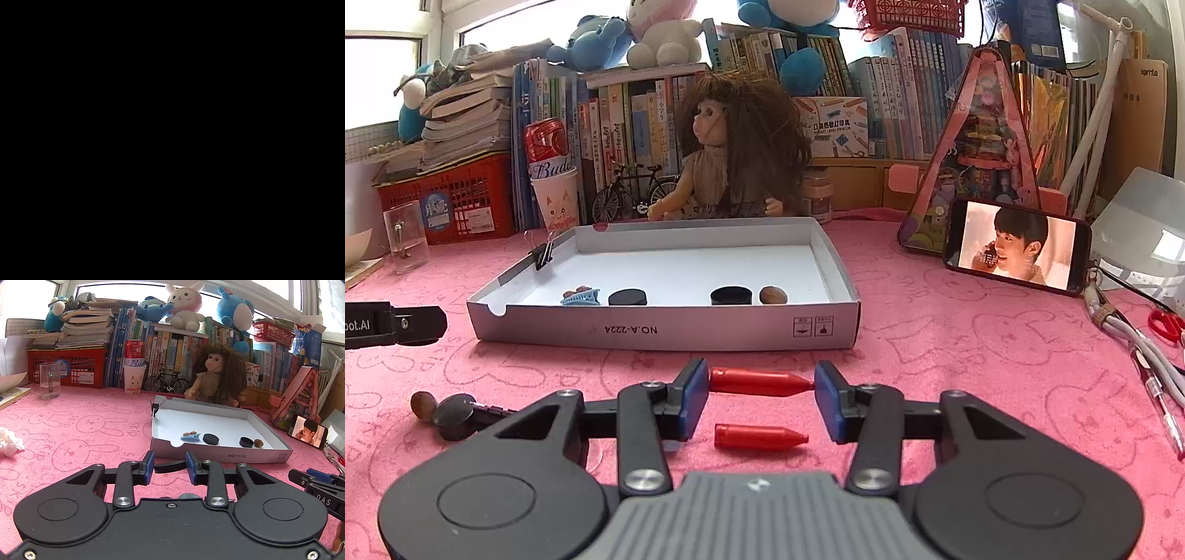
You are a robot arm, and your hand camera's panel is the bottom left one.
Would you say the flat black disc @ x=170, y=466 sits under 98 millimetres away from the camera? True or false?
False.
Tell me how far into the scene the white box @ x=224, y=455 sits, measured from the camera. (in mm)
The white box @ x=224, y=455 is at a depth of 254 millimetres.
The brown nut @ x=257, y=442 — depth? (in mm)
The brown nut @ x=257, y=442 sits 330 millimetres from the camera.
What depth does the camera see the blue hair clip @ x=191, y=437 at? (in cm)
The camera is separated from the blue hair clip @ x=191, y=437 by 30.8 centimetres.
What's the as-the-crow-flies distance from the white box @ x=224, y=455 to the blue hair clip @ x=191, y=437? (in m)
The distance separating the white box @ x=224, y=455 and the blue hair clip @ x=191, y=437 is roughly 0.079 metres.
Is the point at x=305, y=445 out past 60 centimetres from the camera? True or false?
False.
